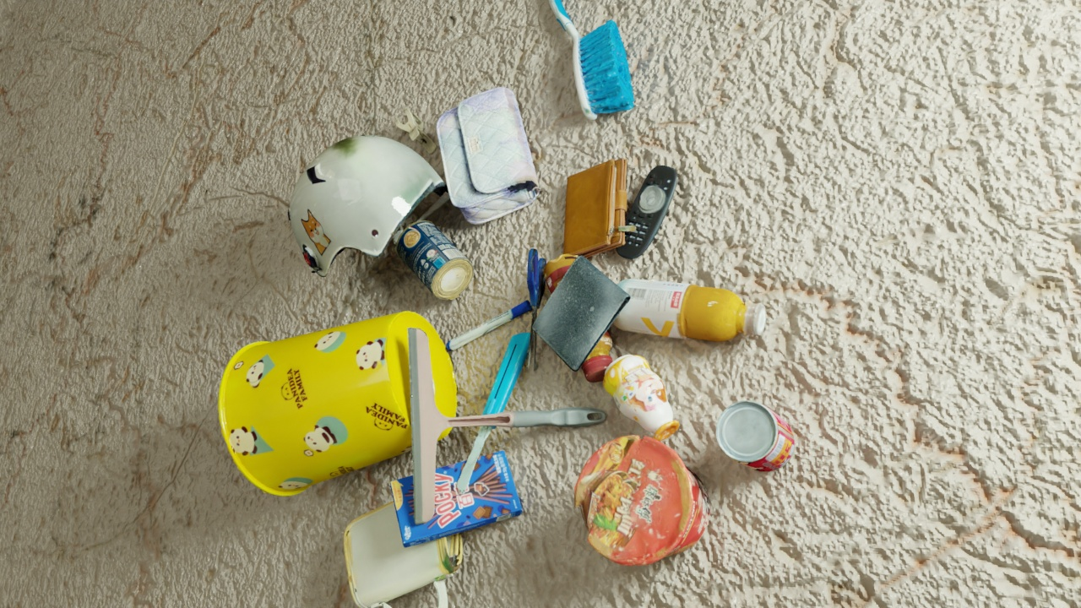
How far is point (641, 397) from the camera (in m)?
0.912
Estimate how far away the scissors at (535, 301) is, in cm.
105.1
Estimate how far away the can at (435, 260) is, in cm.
117.5
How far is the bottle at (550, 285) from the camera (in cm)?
102.5
